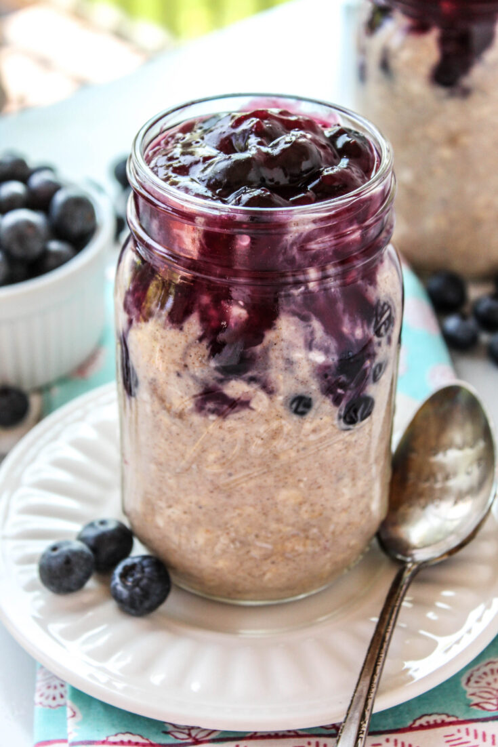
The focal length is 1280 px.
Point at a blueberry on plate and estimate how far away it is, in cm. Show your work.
Location: (139, 584)
Opposite edges: (122, 610), (158, 558)
Size in the image = sqrt((158 - 122)^2 + (610 - 558)^2) = 63 px
Actual size ≈ 1.8 cm
Depth = focal length * actual size / size in the image = 1280 * 1.8 / 63 = 36.6 cm
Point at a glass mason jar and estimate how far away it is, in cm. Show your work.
Location: (257, 372)
Opposite edges: (254, 600), (261, 99)
Size in the image = sqrt((261 - 254)^2 + (600 - 99)^2) = 501 px
Actual size ≈ 13.4 cm
Depth = focal length * actual size / size in the image = 1280 * 13.4 / 501 = 34.2 cm
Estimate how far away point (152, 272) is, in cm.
34.3
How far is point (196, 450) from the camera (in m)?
0.35
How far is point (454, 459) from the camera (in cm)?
41.5
